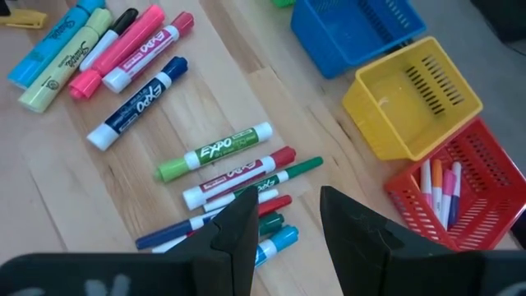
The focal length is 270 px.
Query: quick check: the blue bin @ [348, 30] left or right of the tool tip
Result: right
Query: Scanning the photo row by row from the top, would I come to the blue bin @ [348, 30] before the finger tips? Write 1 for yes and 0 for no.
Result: 1
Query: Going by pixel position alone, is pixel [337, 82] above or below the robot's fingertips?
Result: above
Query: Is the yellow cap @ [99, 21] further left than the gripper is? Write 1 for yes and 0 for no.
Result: 1
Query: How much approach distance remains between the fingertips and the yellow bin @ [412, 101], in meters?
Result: 0.274 m
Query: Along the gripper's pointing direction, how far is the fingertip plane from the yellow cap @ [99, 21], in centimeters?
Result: 19.4 cm
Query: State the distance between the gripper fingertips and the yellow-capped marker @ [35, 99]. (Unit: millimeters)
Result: 242 mm
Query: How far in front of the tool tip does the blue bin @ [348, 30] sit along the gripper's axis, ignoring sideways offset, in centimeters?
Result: 31.7 cm
